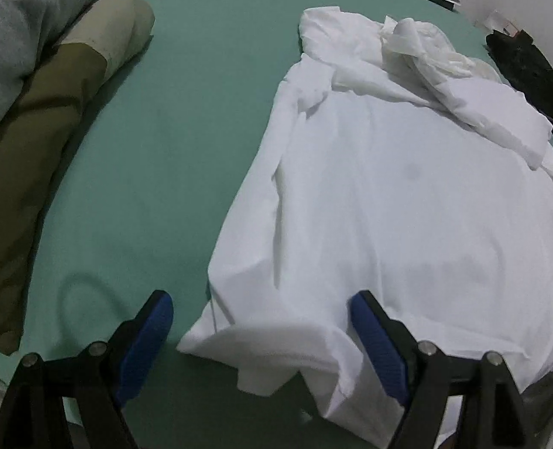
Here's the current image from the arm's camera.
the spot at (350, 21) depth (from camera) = 25.5 cm
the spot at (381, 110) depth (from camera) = 18.3 cm
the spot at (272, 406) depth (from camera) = 9.7 cm
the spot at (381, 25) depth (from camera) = 27.4 cm
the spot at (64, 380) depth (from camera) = 4.8 cm
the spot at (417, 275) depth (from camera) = 12.7 cm
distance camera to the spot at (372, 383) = 9.5 cm
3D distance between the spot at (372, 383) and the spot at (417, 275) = 6.3 cm
